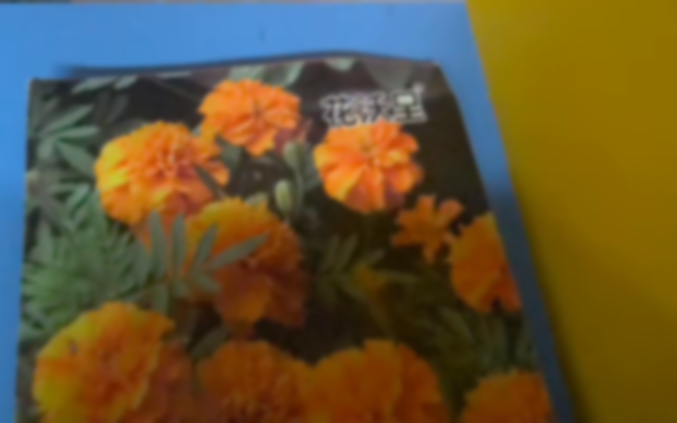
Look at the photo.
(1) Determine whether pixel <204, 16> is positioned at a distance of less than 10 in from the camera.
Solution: Yep
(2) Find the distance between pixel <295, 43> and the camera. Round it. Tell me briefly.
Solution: 6 in from the camera.
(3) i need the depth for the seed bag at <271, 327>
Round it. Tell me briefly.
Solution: 5 in or so.
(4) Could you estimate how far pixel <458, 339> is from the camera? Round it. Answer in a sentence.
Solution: I'd say 5 in.
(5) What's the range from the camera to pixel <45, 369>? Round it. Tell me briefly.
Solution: Looks like 4 in.
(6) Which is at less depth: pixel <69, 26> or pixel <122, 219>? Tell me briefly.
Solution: Should be pixel <122, 219>.
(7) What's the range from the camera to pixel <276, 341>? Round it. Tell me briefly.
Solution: Around 5 in.
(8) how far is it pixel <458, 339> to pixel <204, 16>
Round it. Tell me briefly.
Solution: roughly 4 in
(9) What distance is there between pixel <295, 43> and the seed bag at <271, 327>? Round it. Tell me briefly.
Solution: About 3 in.
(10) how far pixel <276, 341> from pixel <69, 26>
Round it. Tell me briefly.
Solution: Estimated: 4 in.
